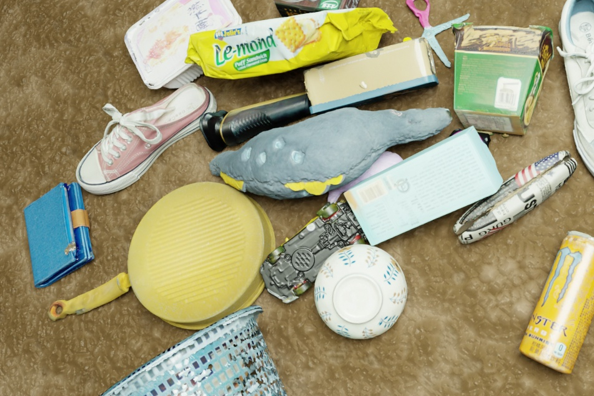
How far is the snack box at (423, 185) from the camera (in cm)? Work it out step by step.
Opposite edges: (358, 222), (492, 155)
Real span ≈ 17.7 cm
Apparent span = √((492 - 358)² + (222 - 155)²) = 150 px
Focal length ≈ 570 px
Distance = focal length × real span / apparent span = 570 × 17.7 / 150 = 67.3 cm
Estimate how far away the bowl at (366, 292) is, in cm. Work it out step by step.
Opposite edges: (360, 244), (360, 339)
Real span ≈ 11.2 cm
Apparent span = 339 - 244 = 95 px
Distance = focal length × real span / apparent span = 570 × 11.2 / 95 = 67.2 cm
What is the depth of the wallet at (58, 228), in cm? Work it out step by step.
Opposite edges: (52, 188), (64, 275)
Real span ≈ 13.2 cm
Apparent span = √((64 - 52)² + (275 - 188)²) = 88 px
Distance = focal length × real span / apparent span = 570 × 13.2 / 88 = 85.5 cm
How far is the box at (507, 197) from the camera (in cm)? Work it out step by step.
Opposite edges: (458, 237), (573, 158)
Real span ≈ 16.5 cm
Apparent span = √((573 - 458)² + (237 - 158)²) = 140 px
Distance = focal length × real span / apparent span = 570 × 16.5 / 140 = 67.2 cm
